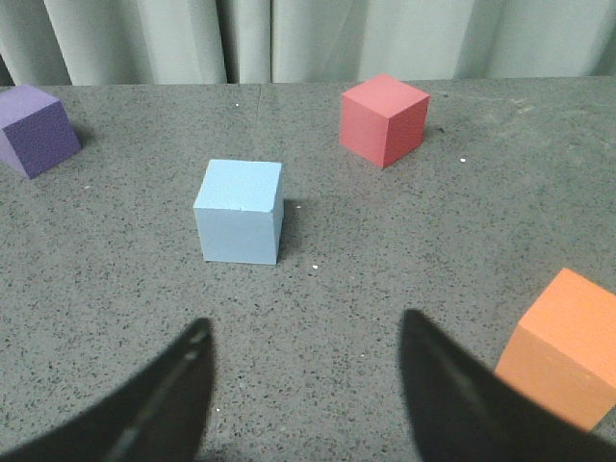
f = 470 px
### Is the camera closer to the spot at pixel column 84, row 29 than to the spot at pixel column 424, row 104? Yes or no?
no

### Is the camera closer to the spot at pixel column 241, row 209 than to the spot at pixel column 423, row 54? Yes or no?
yes

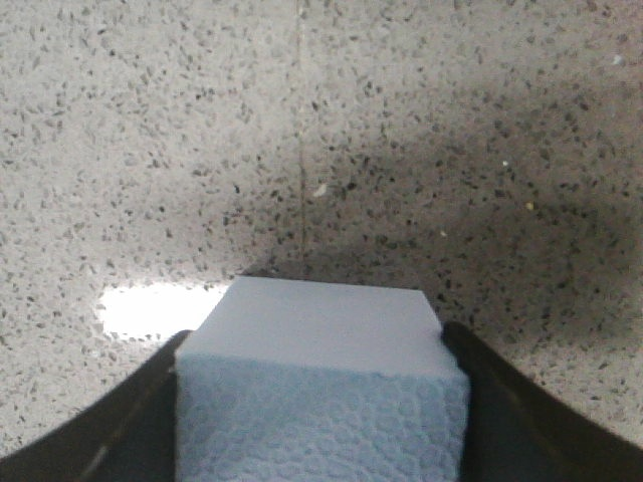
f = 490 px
### Is the camera closer to the spot at pixel column 441, row 126 than to the spot at pixel column 577, row 440? Yes or no?
no

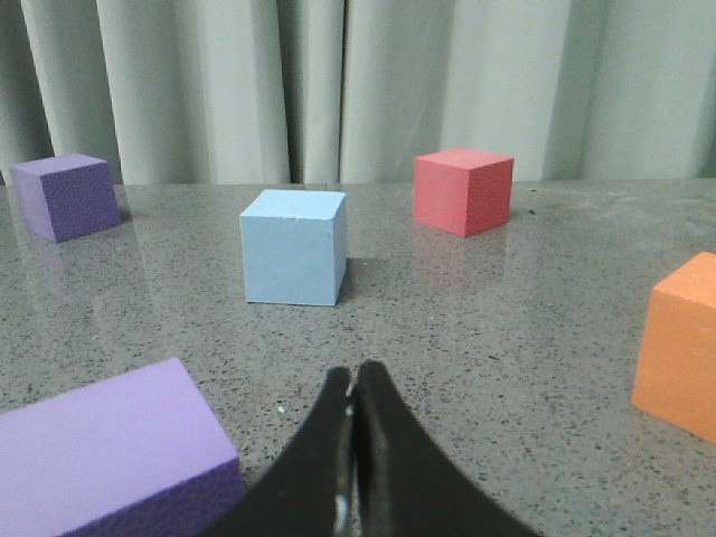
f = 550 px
### Is the camera closer to the spot at pixel column 130, row 405 than to the spot at pixel column 205, row 21? Yes or no?
yes

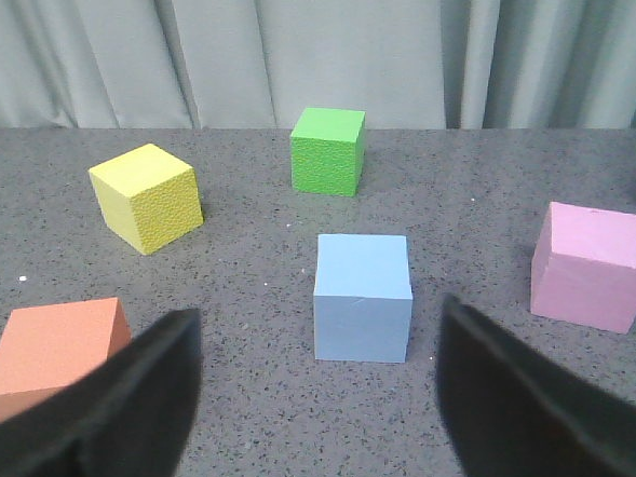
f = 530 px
### Is the camera closer to the spot at pixel column 127, row 267 than to the spot at pixel column 272, row 33? Yes or no?
yes

